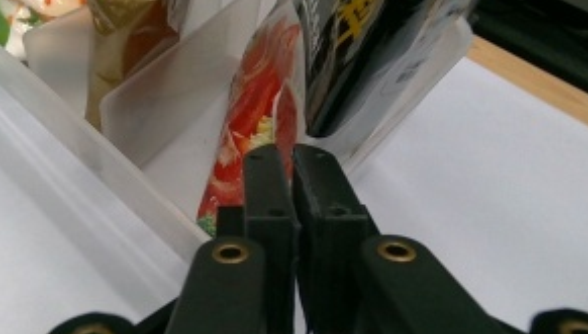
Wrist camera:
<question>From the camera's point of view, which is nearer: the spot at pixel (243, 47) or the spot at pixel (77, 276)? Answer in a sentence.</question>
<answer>The spot at pixel (77, 276) is nearer.</answer>
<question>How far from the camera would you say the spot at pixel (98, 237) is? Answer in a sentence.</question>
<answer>Its depth is about 0.194 meters.</answer>
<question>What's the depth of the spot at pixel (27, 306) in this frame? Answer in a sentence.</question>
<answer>The camera is 0.170 meters from the spot at pixel (27, 306).</answer>
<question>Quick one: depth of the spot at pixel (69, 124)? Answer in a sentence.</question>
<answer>The depth is 0.176 meters.</answer>
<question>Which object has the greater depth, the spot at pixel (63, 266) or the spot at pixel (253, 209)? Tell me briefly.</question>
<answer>the spot at pixel (63, 266)</answer>
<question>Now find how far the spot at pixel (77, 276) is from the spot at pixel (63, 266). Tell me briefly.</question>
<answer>Best guess: 0.008 meters.</answer>
